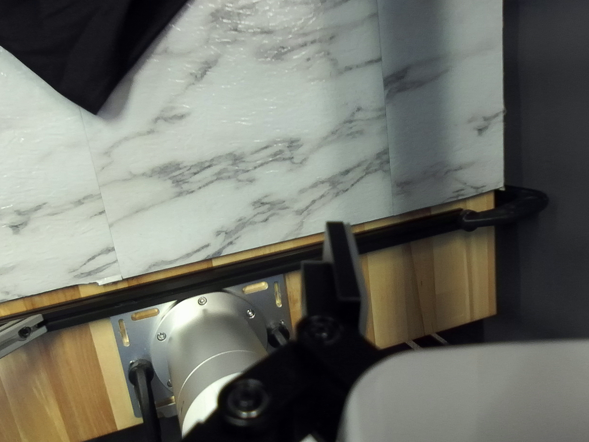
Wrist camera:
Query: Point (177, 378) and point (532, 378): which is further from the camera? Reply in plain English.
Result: I'd go with point (177, 378).
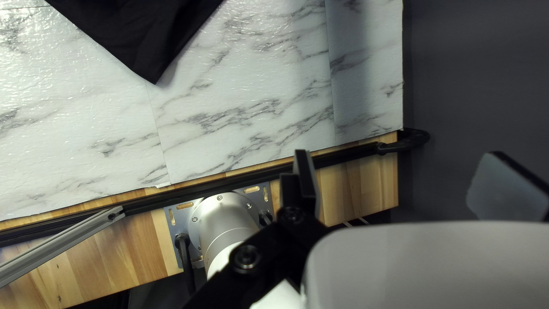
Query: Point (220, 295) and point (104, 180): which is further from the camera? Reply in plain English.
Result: I'd go with point (104, 180).
